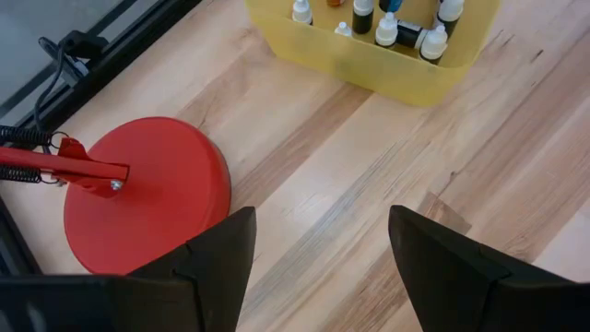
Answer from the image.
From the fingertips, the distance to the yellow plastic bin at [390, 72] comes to 16.2 centimeters.
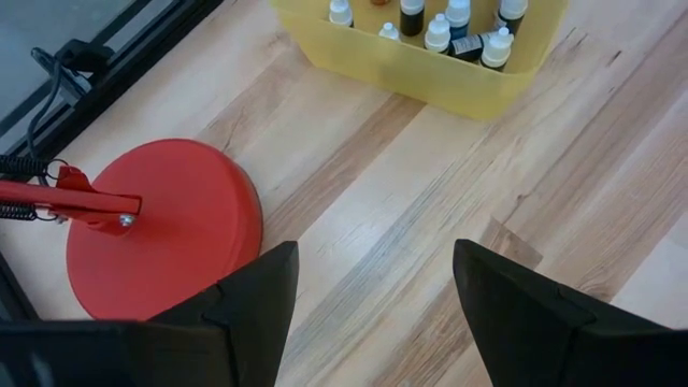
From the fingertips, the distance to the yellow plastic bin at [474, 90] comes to 16.1 centimeters.
